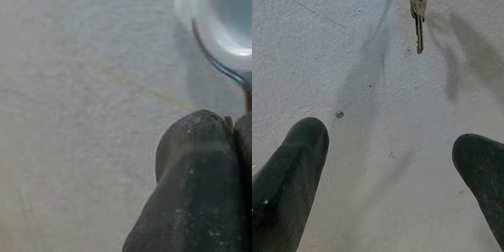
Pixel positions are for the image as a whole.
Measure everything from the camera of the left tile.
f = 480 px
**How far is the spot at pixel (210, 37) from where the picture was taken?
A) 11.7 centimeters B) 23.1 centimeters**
A

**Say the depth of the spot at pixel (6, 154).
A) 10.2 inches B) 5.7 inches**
A

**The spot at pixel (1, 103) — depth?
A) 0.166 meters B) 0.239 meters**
B

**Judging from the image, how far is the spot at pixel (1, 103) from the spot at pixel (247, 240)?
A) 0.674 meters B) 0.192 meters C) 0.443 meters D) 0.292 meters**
B

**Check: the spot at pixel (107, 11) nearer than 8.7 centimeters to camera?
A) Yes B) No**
B

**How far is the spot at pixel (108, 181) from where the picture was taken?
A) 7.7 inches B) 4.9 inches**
A

